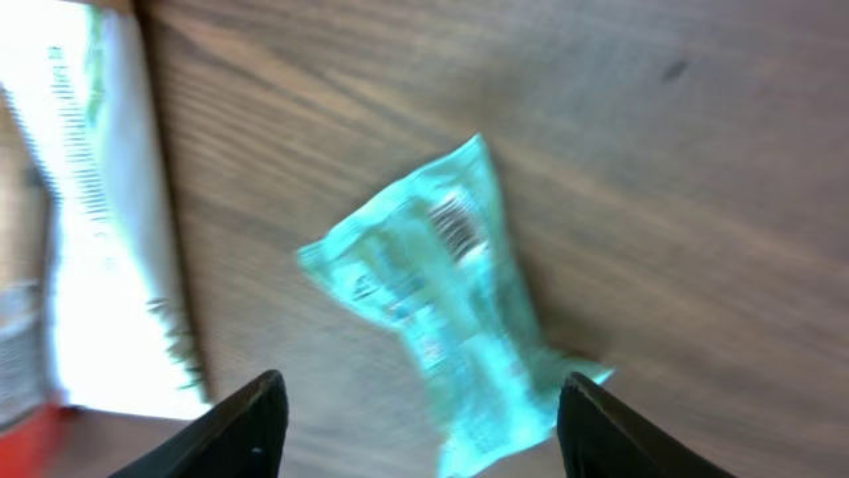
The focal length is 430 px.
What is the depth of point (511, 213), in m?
0.180
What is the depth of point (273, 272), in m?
0.202
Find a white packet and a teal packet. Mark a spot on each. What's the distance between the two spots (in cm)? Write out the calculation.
White packet: at (72, 55), depth ≈ 14.7 cm
Teal packet: at (414, 263), depth ≈ 17.3 cm
Difference in the image plane ≈ 13.8 cm
Depth difference = 17.3 - 14.7 = 2.6 cm
Total distance = sqrt(difference in the image plane^2 + depth difference^2) = sqrt(13.8^2 + 2.6^2) = 14.0 cm
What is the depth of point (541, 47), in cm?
16.3
